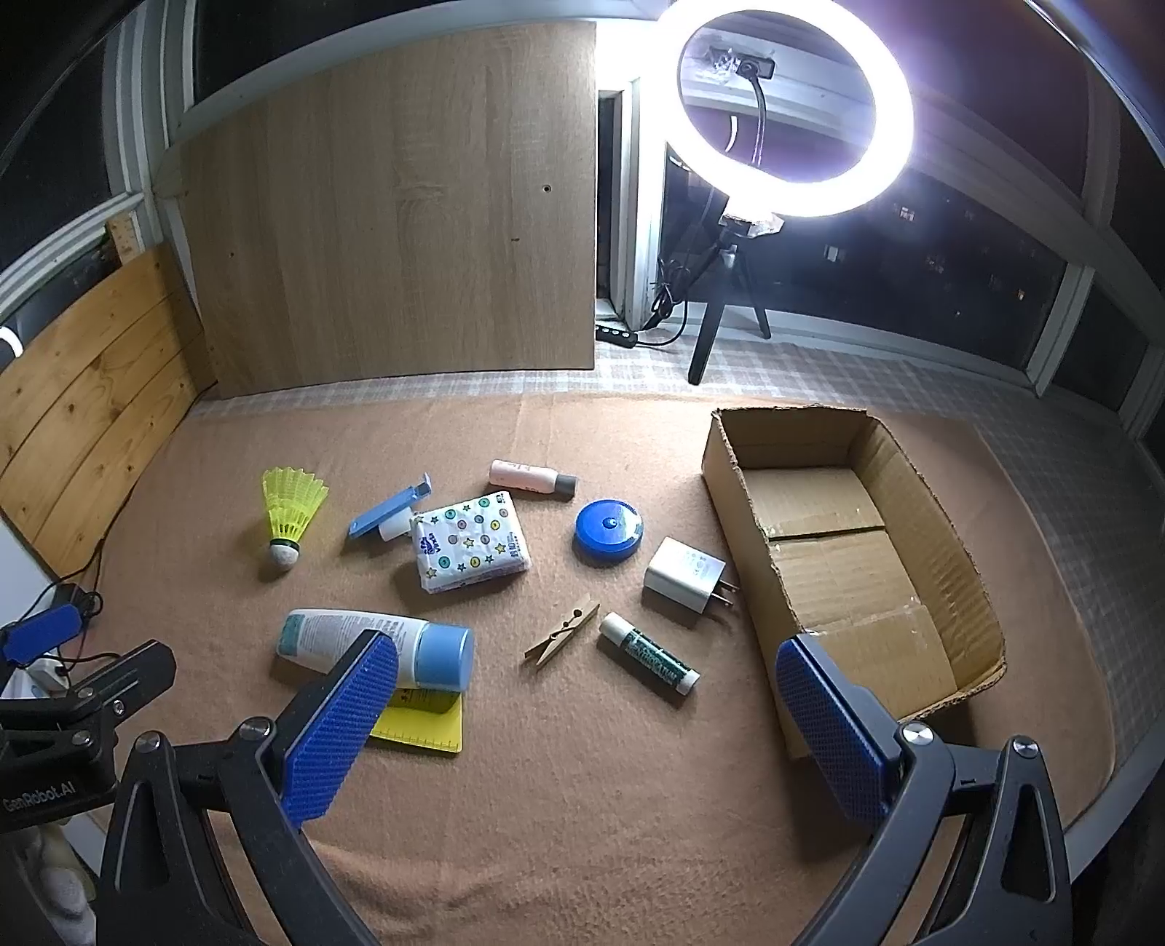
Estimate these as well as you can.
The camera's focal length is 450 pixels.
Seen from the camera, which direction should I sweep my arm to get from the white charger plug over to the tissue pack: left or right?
Left

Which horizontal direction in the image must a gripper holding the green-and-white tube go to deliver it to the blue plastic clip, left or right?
Left

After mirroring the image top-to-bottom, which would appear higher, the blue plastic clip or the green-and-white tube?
The green-and-white tube

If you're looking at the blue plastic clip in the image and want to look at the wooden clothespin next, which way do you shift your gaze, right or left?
Right

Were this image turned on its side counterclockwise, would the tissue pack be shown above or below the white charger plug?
Below

